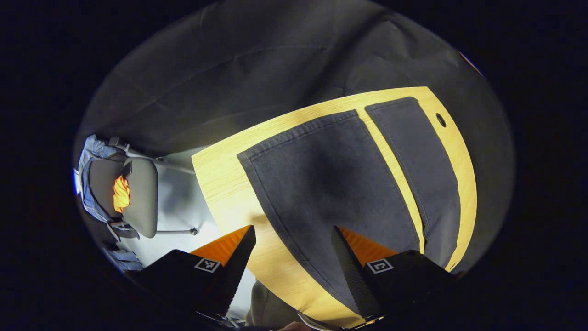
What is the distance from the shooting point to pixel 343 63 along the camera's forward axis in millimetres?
514

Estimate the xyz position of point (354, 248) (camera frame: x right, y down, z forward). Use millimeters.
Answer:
(50, 73, 95)

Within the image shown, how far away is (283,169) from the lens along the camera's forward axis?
0.221 meters

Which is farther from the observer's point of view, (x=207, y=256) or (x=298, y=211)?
(x=298, y=211)

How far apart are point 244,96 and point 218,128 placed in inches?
13.99

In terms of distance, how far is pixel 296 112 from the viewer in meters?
0.239

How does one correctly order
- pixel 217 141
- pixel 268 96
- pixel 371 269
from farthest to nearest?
1. pixel 217 141
2. pixel 268 96
3. pixel 371 269

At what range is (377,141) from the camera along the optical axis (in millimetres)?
238

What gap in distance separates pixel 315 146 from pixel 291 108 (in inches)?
28.66

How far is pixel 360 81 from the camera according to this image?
606 millimetres

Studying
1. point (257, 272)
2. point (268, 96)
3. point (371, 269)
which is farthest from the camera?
point (268, 96)

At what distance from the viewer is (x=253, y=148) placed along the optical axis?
0.223 m

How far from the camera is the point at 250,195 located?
0.696ft

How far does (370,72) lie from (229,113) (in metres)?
0.825

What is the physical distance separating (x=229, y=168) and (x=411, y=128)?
0.394 m

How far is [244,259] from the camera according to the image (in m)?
0.106

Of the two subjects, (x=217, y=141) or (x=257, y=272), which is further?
(x=217, y=141)

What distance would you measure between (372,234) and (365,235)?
0.57 inches

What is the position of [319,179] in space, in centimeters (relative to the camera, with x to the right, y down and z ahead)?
(4.0, 1.9, 22.1)

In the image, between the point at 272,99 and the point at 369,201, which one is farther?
the point at 272,99

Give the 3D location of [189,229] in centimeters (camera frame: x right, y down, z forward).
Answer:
(-88.2, 59.0, 91.9)

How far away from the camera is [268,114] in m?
0.862

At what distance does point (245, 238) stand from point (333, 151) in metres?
0.190
